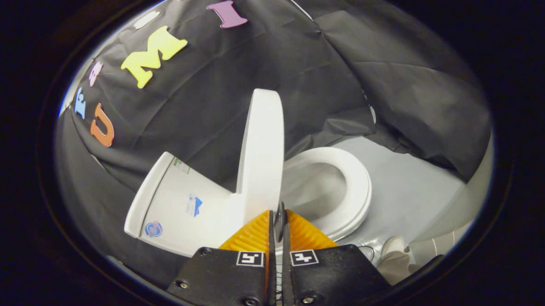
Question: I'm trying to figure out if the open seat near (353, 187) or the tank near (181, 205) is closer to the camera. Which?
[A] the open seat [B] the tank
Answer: A

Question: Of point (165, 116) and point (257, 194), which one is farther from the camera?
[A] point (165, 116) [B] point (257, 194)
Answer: A

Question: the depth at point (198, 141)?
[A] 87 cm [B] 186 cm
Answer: A

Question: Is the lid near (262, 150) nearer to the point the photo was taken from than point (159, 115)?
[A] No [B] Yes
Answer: B

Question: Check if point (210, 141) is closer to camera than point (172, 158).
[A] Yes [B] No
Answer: B

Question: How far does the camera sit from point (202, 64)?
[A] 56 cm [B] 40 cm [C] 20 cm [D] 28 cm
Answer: A

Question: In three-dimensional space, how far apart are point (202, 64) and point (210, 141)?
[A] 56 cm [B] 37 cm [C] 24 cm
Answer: A

